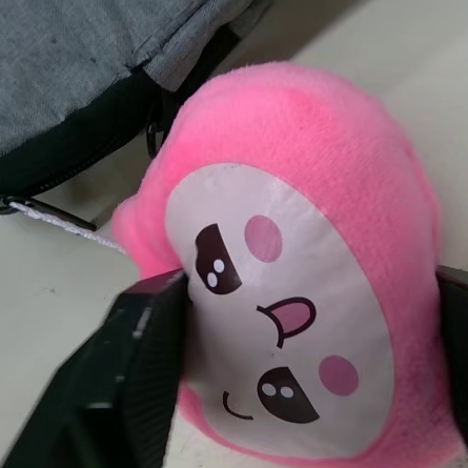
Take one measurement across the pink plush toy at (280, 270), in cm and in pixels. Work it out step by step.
True size ≈ 8.8 cm
Opposite edges: (261, 65), (299, 466)
Size in the image = √((299 - 261)² + (466 - 65)²) = 403 px
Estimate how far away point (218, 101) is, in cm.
8.8
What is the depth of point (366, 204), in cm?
7.5
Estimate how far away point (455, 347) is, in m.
0.078
